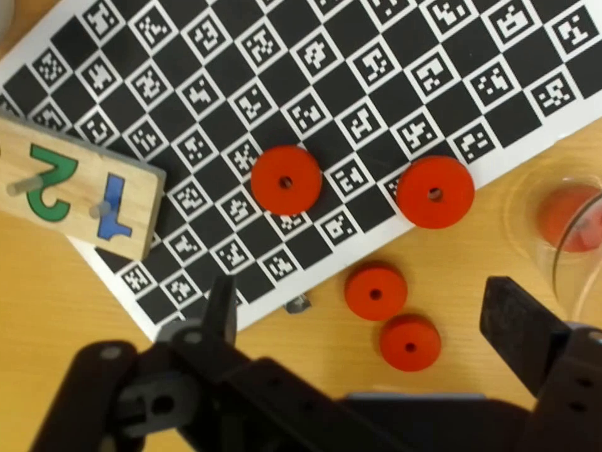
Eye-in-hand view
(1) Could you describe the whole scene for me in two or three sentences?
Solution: Seen from above, a black and white board of square markers lies at an angle across a wooden table, with a wooden piece bearing pegs and painted numbers on its left side. Four red discs with central holes are scattered on and beside the board, and a clear cup with something red in it stands at the right. Black gripper parts reach in from the bottom of the view.
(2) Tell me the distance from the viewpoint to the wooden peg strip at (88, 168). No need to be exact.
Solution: 0.24 m
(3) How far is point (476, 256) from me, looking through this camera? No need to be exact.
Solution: 0.28 m
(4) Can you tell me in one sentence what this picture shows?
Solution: A black robotic gripper is above a wooden table holding red discs with holes, a checkered marker board, a wooden piece with pegs and a clear cup.
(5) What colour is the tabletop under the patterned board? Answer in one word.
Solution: Brown
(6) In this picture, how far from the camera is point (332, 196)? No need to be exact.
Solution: 0.25 m
